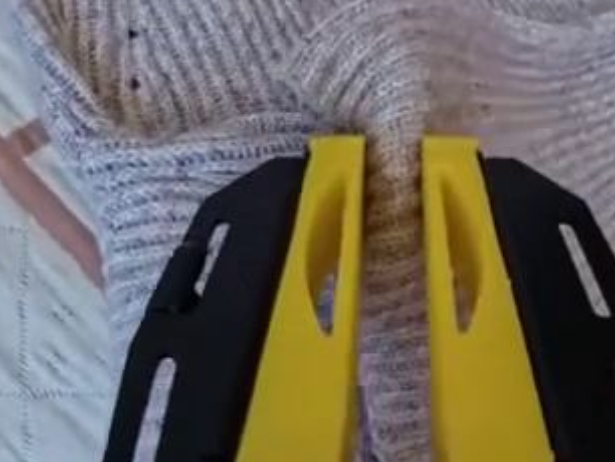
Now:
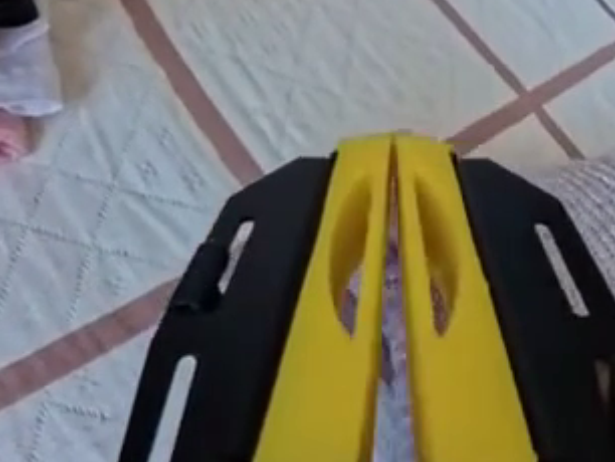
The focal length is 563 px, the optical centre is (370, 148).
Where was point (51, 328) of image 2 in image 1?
out of view
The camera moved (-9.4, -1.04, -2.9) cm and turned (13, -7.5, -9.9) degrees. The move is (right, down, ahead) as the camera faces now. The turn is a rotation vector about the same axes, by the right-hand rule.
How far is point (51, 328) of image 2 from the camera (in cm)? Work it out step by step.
Same point in image 1: out of view, so can't triangulate
Depth by eye ≈ 18.5 cm
